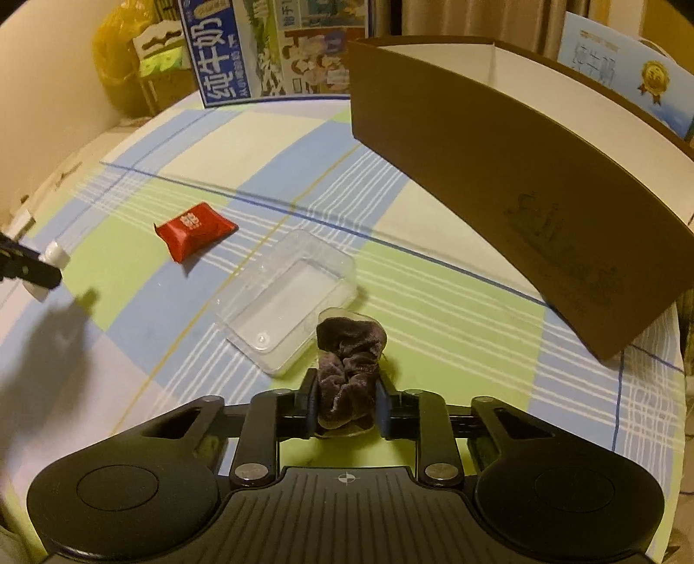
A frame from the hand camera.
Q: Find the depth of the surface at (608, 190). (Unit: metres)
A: It's 0.121 metres away.
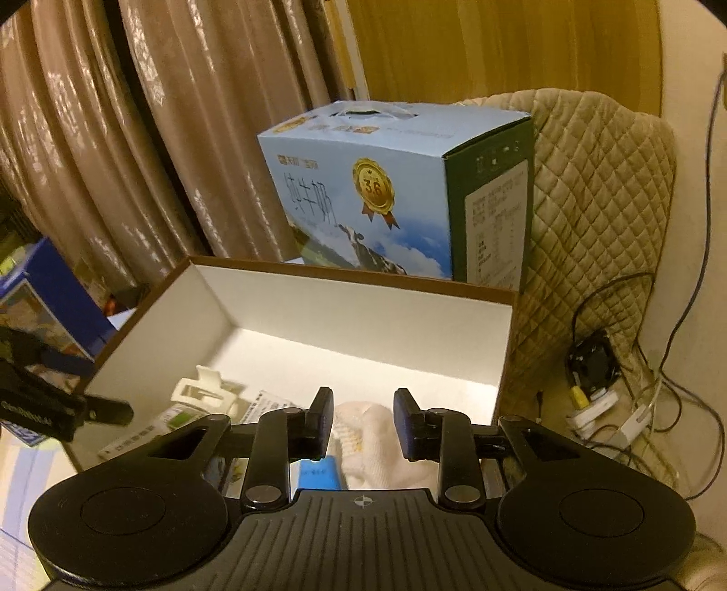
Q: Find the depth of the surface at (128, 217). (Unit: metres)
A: It's 1.233 metres away.
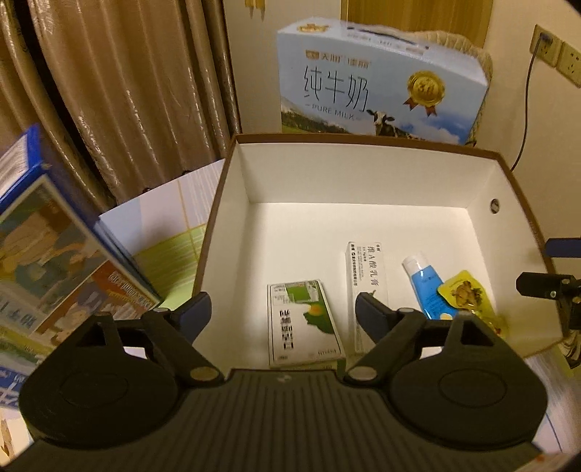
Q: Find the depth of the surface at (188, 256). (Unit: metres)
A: It's 0.339 metres away.
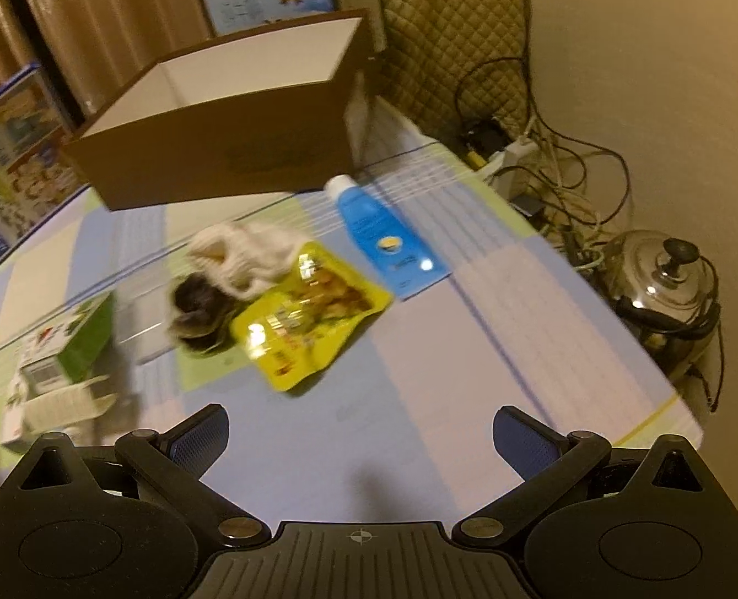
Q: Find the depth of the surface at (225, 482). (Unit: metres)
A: It's 0.257 metres away.
